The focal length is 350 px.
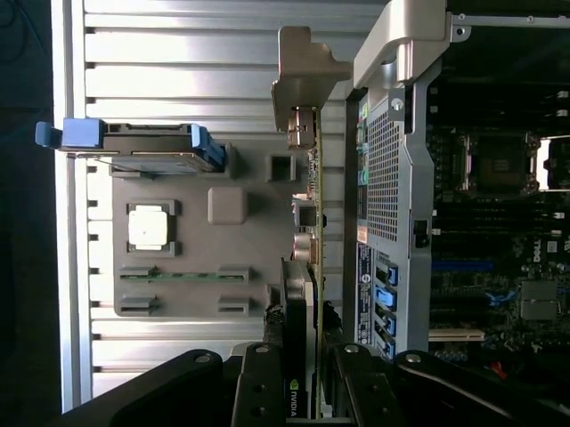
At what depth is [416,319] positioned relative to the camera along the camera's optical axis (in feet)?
0.83

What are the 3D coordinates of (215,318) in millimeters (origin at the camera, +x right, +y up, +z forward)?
(-82, -120, 414)

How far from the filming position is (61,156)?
0.40m

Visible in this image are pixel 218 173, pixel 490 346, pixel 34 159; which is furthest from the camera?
pixel 34 159

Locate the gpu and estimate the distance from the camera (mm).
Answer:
(296, 303), 133 mm

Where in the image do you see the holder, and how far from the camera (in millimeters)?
(197,253), 408 millimeters

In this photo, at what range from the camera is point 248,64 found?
407 millimetres

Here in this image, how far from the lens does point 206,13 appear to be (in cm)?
40.3

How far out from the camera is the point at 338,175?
0.41 m

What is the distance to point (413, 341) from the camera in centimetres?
25.3

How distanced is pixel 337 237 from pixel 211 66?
25.0cm

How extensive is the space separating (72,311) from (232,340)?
194 millimetres

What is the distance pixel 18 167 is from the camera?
1.23 meters

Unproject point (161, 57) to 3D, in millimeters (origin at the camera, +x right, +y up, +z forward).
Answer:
(-143, 187, 405)

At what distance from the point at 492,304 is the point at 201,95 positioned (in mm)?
413

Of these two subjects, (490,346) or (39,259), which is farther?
(39,259)

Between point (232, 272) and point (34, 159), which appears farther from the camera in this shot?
point (34, 159)

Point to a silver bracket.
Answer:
(303, 72)

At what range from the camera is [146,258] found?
40.4cm

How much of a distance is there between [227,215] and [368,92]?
0.20 metres
